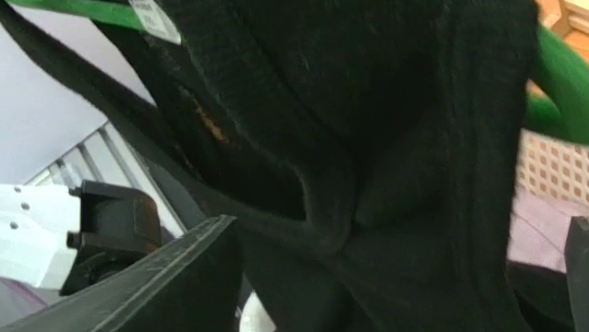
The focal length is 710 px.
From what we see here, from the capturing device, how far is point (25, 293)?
766 mm

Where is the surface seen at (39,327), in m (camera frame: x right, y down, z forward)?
(-0.032, 0.021, 0.096)

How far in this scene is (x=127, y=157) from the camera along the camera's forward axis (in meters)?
0.833

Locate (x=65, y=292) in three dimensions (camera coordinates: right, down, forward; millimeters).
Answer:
(-166, 93, 555)

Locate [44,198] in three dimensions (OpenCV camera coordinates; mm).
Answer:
(-178, 23, 544)

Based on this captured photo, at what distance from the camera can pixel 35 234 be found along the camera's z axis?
52.5 cm

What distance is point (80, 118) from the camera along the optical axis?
0.867 m

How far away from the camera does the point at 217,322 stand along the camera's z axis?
13.8cm

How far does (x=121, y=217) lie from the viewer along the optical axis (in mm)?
561

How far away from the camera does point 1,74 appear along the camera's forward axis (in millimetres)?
800

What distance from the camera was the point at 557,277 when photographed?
38.3 cm

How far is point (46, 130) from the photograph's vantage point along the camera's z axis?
85.6cm
